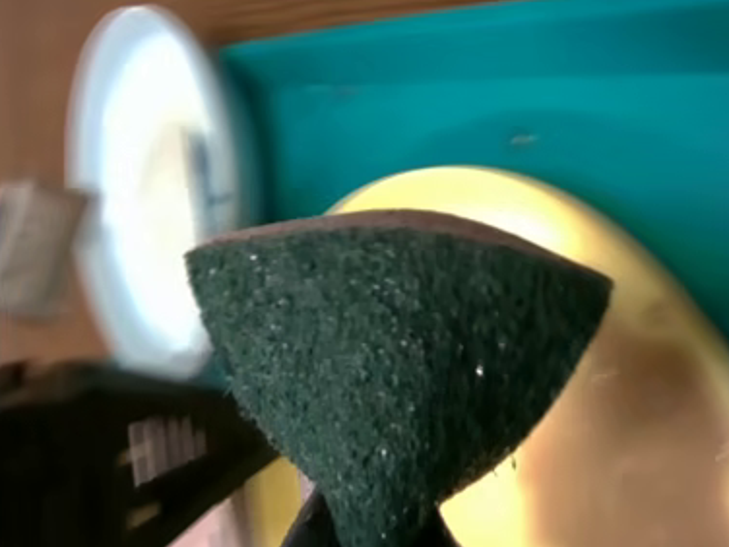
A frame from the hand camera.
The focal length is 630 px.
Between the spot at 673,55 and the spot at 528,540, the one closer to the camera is the spot at 673,55.
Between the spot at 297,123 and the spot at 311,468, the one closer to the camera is the spot at 311,468.
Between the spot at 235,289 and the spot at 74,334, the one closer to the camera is the spot at 235,289.
